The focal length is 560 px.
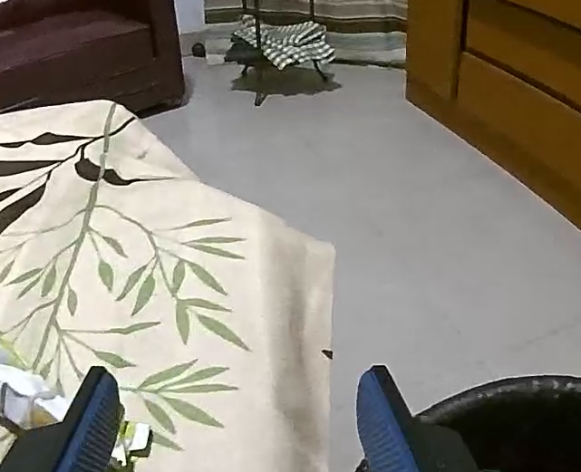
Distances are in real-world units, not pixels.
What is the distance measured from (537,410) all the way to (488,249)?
0.97m

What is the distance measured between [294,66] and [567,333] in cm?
133.9

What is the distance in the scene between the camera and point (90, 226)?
294 millimetres

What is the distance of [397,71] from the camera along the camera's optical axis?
2222mm

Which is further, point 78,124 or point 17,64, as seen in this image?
point 17,64

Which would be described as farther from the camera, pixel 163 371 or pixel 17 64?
pixel 17 64

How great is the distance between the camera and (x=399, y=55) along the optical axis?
2.19m

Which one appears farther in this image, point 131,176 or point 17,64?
point 17,64

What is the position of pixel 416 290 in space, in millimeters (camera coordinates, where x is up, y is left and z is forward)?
(-112, -263, 1142)

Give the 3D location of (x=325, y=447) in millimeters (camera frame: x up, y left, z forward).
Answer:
(-91, -16, 230)

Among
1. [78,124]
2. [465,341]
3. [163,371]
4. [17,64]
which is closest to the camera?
[163,371]

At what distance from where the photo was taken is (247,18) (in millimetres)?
2030

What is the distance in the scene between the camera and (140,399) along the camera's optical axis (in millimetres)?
195

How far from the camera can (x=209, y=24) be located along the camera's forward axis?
90.58 inches

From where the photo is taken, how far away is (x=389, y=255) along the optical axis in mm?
1244

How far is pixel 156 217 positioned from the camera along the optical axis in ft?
0.98

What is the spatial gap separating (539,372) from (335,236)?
57.0 centimetres

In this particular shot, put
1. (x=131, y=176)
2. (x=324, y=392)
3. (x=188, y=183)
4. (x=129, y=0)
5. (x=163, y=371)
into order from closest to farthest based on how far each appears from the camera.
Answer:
1. (x=163, y=371)
2. (x=324, y=392)
3. (x=188, y=183)
4. (x=131, y=176)
5. (x=129, y=0)

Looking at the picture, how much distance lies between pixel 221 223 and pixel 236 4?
6.976ft

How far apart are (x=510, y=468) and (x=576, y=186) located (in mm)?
1107

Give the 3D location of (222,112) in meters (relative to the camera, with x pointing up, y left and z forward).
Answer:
(0.434, 0.235, 1.926)

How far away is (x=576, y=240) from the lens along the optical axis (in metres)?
1.26

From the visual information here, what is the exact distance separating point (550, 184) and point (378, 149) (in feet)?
1.76
